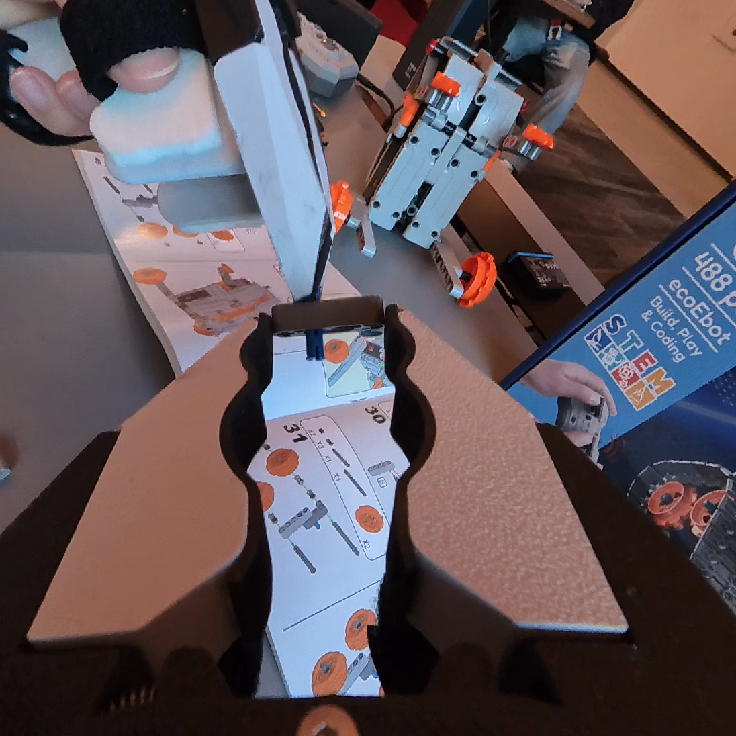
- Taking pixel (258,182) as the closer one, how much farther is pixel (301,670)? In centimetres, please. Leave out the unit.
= 4.8
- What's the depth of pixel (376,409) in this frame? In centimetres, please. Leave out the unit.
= 28.2
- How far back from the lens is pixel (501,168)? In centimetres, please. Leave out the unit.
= 61.5
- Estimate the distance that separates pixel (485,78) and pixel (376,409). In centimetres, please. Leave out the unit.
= 21.7
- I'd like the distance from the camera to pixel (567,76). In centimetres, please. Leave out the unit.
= 246.2
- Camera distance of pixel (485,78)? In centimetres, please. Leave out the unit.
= 33.6
